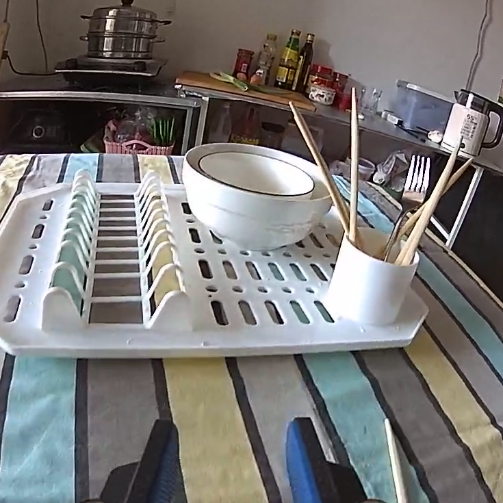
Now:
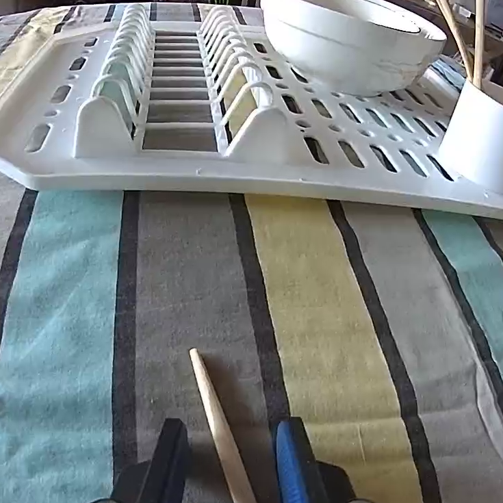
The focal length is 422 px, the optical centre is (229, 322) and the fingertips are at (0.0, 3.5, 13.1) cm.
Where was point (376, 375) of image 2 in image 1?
[250, 481]
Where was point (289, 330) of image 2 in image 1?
[189, 456]
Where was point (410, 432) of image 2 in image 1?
out of view
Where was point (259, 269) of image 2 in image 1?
[170, 415]
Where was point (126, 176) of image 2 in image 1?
[78, 349]
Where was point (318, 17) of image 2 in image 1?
[223, 194]
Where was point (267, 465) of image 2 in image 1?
out of view
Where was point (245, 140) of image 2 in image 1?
[161, 317]
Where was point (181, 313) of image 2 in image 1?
[117, 447]
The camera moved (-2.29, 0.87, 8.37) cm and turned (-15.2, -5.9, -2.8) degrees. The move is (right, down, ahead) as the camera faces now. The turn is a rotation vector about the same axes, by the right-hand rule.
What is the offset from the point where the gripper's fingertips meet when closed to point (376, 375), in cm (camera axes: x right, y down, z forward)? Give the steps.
Same point in image 1: (250, 481)
Lens distortion: too large to triangulate
Depth by eye ~ 15.1 cm
Right of the camera ~ 5.5 cm
Down from the camera ~ 2.0 cm
Offset = (right, down, depth) - fingertips = (5.5, 2.0, 15.1) - (0.0, 3.5, 13.1) = (5.5, -1.5, 2.0) cm
If I closed now, would that point be between the fingertips? no
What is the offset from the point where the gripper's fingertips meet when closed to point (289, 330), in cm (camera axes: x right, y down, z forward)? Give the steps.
Same point in image 1: (189, 456)
Lens distortion: small
Corrected for the turn = (189, 456) rotated by (15.2, 5.9, 2.8) degrees = (230, 338)
Parallax in x = 230 - 289 = -59 px
Pixels from centre = 230 - 229 = 1 px
Depth = (focal length * move right - pixels from centre * move ahead) / parallax = (422 * (-2.29) - 1 * 8.37) / (-59) = (-966.38 - 8.37) / (-59) = -974.75 / (-59) = 16.5 cm
Right of the camera = (x - centre x) * depth / focal length = (289 - 229) * 16.5 / 422 = 2.3 cm
Down from the camera = (y - centre y) * depth / focal length = (330 - 322) * 16.5 / 422 = 0.3 cm
Offset = (right, down, depth) - fingertips = (2.3, 0.3, 16.5) - (0.0, 3.5, 13.1) = (2.3, -3.2, 3.4) cm
If I closed now, would that point be between the fingertips? no
